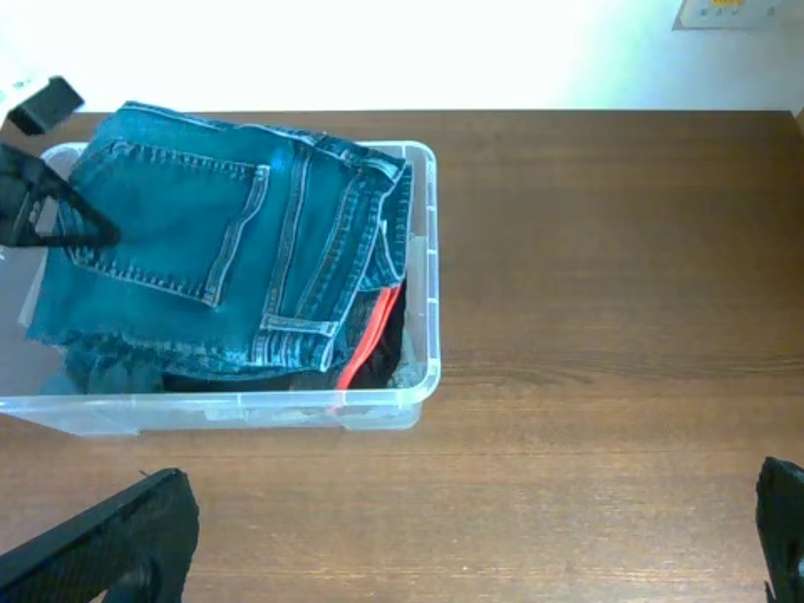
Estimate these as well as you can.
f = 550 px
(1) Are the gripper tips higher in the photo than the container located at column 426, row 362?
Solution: no
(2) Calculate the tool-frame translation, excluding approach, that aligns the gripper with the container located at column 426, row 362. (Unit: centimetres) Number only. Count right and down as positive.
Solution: -2.5, 15.8
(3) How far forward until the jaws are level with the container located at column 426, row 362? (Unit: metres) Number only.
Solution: 0.308
